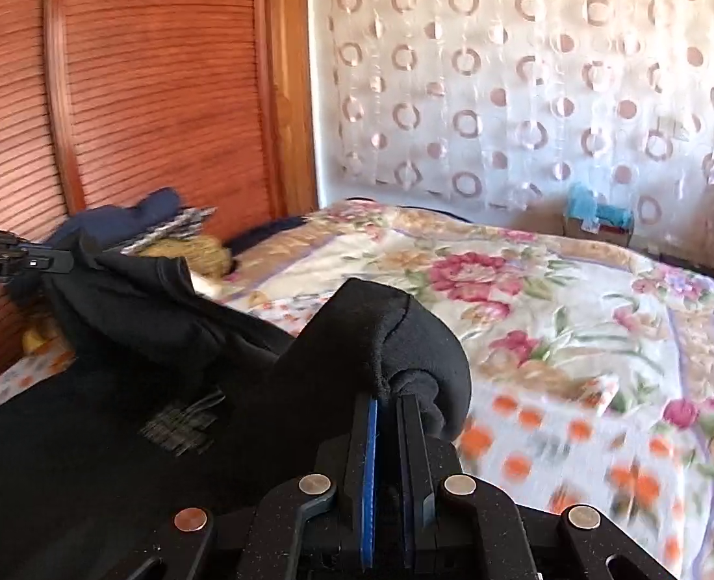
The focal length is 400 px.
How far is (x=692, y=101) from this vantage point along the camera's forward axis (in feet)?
3.810

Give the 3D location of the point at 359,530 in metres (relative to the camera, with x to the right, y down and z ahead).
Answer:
(0.000, 0.043, 0.065)

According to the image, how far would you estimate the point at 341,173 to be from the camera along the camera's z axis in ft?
7.519

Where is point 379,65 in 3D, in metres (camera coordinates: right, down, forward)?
(0.098, -1.145, 1.873)

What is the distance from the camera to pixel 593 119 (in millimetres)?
1478

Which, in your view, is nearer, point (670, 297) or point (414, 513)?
point (414, 513)

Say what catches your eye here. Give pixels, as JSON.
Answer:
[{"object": "wooden wardrobe", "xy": [63, 58]}, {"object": "black garment", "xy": [95, 447]}]

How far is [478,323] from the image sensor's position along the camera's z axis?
31.15 inches

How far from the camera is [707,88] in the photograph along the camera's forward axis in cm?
109.3

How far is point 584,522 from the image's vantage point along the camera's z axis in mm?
58

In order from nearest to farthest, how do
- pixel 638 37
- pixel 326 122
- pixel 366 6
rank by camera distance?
1. pixel 638 37
2. pixel 366 6
3. pixel 326 122

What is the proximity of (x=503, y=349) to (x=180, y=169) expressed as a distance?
2.949 feet

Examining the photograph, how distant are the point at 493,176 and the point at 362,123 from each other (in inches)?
29.59

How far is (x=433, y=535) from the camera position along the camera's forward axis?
0.209 feet

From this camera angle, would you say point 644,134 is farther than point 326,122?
No

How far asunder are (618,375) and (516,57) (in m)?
1.531

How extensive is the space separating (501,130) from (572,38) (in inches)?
22.67

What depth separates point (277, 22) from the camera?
1124 mm
